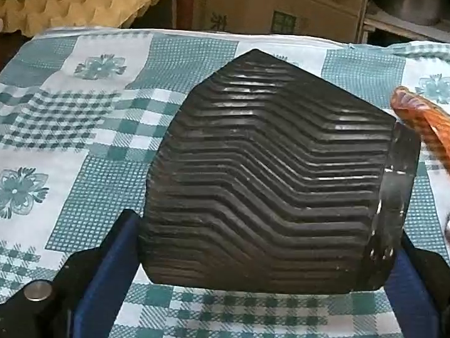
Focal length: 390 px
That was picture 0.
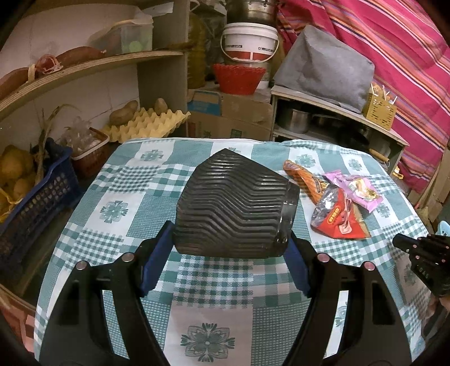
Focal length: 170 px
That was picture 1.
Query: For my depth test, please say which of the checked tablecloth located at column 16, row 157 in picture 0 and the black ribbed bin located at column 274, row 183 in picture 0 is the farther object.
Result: checked tablecloth
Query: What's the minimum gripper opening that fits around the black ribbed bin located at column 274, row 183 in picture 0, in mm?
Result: 71
